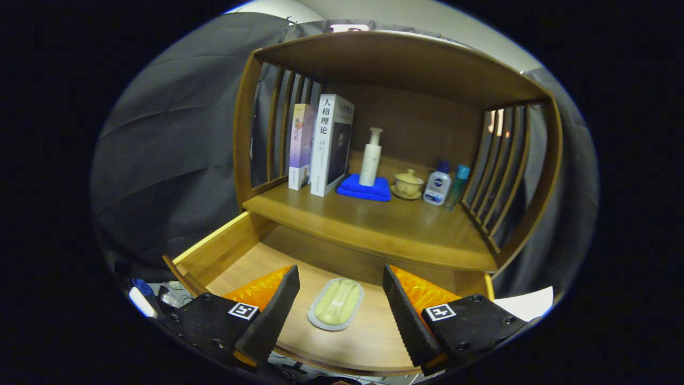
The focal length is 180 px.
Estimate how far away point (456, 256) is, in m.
0.238
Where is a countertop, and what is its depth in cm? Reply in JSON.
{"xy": [385, 226], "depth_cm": 31.3}
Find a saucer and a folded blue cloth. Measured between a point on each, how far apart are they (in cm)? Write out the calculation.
Saucer: pixel (413, 197), depth ≈ 43.4 cm
Folded blue cloth: pixel (365, 188), depth ≈ 41.9 cm
Offset across the image ≈ 13.1 cm
Depth offset = 43.4 - 41.9 = 1.5 cm
Total distance = √(offset across the image² + depth offset²) = √(13.1² + 1.5²) = 13.2 cm
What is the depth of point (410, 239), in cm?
28.1
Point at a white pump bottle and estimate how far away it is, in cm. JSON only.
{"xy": [371, 158], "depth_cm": 43.9}
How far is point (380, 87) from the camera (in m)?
0.430
